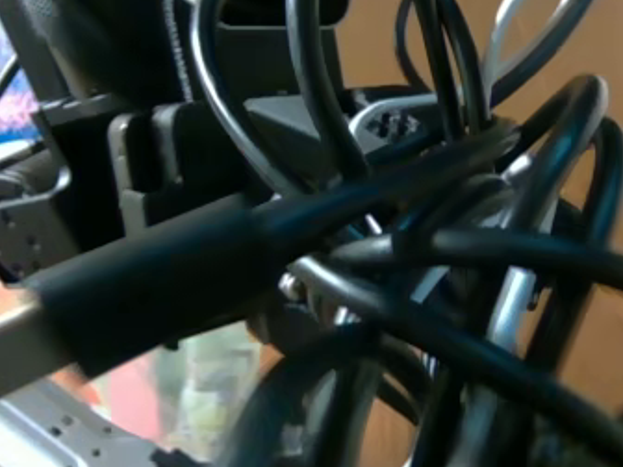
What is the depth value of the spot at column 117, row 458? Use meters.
0.44 m.
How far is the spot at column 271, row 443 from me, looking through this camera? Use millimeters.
77 mm.
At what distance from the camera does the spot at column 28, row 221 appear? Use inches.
10 in.
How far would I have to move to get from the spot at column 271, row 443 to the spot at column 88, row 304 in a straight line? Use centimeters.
3 cm.
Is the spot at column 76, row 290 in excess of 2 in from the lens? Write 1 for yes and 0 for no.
1
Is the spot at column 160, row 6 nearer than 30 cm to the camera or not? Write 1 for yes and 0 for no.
1
